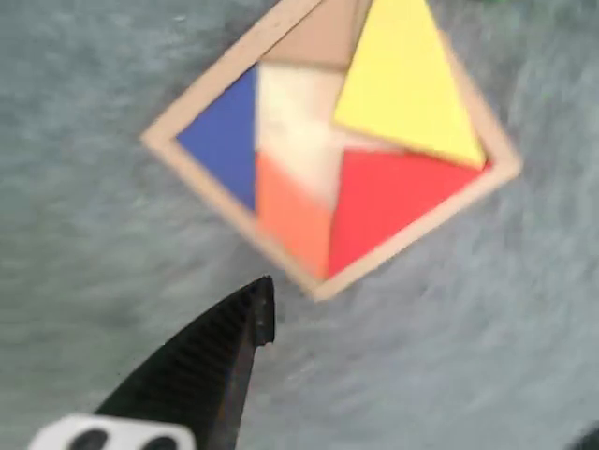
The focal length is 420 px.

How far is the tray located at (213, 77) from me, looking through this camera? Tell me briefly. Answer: Depth: 17.0 cm.
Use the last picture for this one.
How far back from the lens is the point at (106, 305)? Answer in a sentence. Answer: It's 23.2 cm away.
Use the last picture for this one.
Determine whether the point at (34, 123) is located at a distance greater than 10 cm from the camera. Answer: Yes
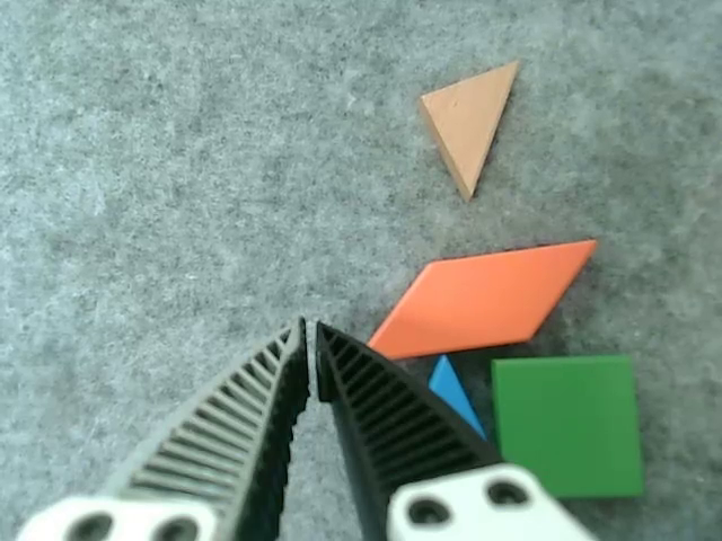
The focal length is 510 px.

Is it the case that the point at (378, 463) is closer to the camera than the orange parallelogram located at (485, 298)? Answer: Yes
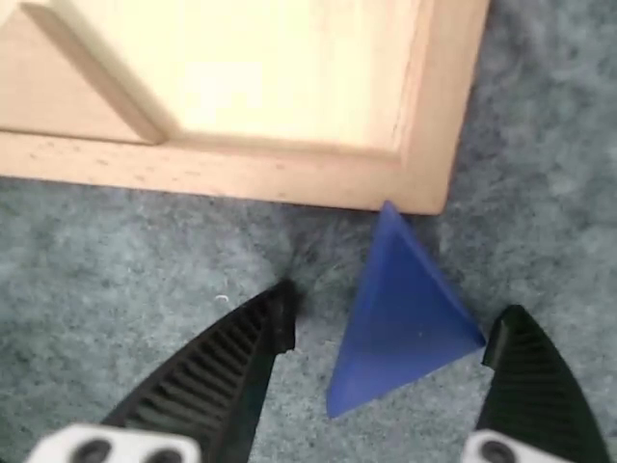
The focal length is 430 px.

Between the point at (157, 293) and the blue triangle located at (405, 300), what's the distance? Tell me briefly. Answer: Around 6.8 cm, point to point.
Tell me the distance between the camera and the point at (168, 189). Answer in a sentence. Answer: I'd estimate 10.4 cm.
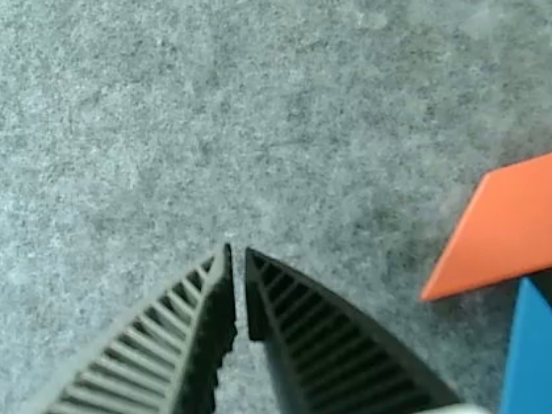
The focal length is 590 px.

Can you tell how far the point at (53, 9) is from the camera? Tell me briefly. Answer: Depth: 21.1 cm.
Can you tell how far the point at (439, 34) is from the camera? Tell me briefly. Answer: About 16.2 cm.
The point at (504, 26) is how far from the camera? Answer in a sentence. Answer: That's 15.7 cm.
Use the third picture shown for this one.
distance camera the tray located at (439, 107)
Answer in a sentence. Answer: It's roughly 9.5 cm from the lens.
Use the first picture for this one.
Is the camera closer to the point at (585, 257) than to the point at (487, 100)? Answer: No
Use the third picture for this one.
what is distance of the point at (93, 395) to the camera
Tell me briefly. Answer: Maybe 13.7 cm.
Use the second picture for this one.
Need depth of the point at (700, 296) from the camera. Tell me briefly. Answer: 14.7 cm.
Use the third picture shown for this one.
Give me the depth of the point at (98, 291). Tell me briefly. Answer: 12.1 cm.
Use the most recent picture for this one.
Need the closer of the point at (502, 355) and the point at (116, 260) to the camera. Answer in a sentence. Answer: The point at (502, 355) sits closer.
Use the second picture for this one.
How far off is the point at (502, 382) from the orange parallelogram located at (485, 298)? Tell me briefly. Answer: About 2.3 cm apart.
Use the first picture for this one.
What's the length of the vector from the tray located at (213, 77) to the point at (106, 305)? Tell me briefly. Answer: About 14.1 cm.
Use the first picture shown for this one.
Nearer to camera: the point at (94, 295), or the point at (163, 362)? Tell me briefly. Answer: Closer: the point at (163, 362)
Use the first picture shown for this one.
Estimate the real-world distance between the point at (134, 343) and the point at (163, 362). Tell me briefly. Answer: Around 17.7 cm.
